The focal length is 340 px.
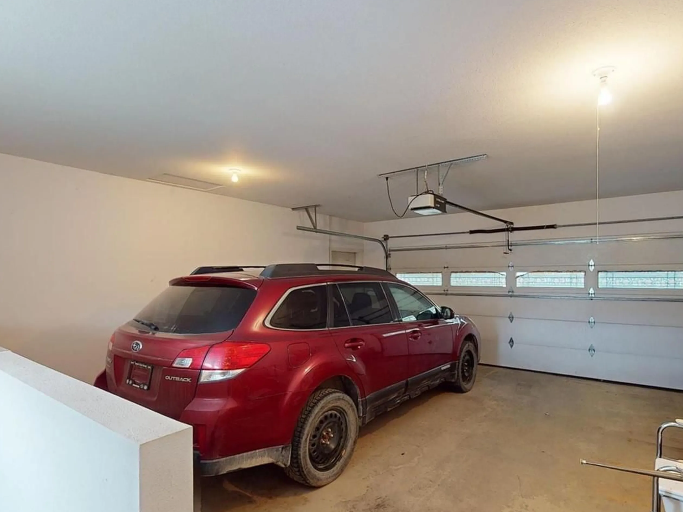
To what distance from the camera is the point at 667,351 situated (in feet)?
13.0

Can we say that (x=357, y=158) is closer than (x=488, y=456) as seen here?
No

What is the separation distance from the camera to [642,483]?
2046 millimetres

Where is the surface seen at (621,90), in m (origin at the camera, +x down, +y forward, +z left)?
(-0.99, 1.92, -1.70)

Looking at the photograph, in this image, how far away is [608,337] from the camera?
4.41 metres

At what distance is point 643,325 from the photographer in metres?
4.17

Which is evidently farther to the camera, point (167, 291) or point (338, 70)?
point (167, 291)

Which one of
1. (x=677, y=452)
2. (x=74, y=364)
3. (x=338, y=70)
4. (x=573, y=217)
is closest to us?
(x=338, y=70)

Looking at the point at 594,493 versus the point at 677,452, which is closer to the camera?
the point at 594,493

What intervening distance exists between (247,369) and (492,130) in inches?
95.4

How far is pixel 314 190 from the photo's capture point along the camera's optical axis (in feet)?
15.0

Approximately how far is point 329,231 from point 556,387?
4.14 metres

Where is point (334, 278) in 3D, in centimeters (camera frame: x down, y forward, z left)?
(19, 274, 2)

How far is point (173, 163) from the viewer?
144 inches

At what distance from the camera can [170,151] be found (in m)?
3.32

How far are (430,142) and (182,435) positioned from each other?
2.70 meters

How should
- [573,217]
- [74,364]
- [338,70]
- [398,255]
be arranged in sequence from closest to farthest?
[338,70], [74,364], [573,217], [398,255]

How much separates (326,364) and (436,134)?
195 centimetres

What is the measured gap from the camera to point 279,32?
1.64 metres

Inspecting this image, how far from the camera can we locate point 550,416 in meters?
3.29

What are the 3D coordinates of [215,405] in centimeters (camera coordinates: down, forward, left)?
(85, 194, 68)

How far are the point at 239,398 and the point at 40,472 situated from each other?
2.99 ft

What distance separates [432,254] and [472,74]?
4589 millimetres
